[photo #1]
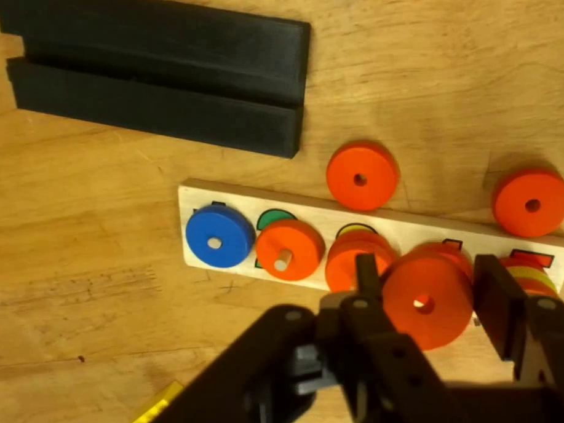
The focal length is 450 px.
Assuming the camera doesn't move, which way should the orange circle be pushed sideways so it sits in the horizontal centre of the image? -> left
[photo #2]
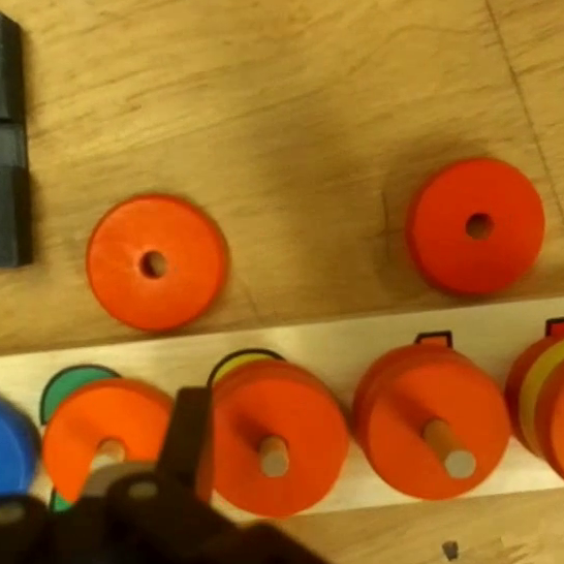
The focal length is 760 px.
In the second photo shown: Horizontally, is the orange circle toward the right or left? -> right
